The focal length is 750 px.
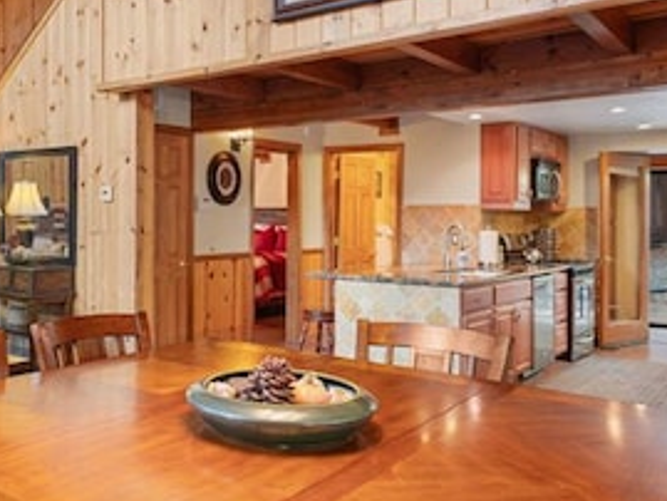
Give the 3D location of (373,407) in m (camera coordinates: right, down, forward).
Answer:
(0.06, 0.30, 1.53)

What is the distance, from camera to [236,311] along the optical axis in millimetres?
6693

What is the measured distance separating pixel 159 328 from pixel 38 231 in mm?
1179

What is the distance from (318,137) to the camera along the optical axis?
7515 millimetres

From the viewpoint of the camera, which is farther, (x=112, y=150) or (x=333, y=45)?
(x=112, y=150)

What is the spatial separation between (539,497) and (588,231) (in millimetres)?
7209

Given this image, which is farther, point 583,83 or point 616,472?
point 583,83

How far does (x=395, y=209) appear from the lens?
25.7ft

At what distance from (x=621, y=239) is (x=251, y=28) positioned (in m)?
5.96

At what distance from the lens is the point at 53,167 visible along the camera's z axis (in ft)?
16.5

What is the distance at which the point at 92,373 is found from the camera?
6.60 ft

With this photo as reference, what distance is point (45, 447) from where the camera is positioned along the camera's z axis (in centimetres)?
136

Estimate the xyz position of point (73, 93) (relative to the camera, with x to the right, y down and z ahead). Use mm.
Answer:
(-1782, -1083, 4895)

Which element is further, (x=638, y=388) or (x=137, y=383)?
(x=638, y=388)

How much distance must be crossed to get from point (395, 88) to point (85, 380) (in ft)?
10.6

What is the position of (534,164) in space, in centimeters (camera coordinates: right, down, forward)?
(170, -77, 726)

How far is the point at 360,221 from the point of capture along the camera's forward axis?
8768mm

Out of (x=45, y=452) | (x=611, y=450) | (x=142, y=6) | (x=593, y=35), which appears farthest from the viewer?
(x=142, y=6)

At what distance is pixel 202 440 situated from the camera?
1.49m

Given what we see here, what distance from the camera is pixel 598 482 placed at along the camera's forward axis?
1.43 meters

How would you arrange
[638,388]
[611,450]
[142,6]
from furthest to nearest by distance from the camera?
[638,388] → [142,6] → [611,450]

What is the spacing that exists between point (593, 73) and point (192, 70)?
2041 mm

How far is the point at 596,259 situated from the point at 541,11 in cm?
517
